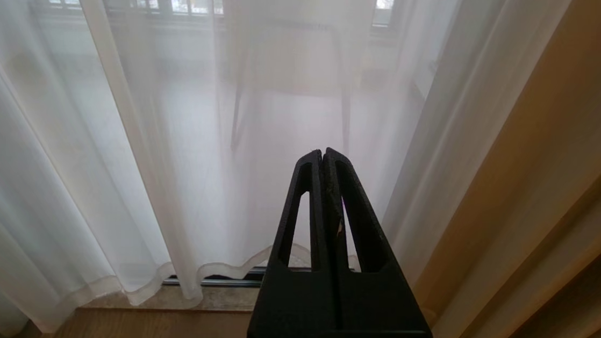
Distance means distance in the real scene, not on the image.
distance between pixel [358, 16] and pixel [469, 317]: 72cm
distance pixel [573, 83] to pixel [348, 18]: 36cm
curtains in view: Y
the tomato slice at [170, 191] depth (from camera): tomato slice not visible
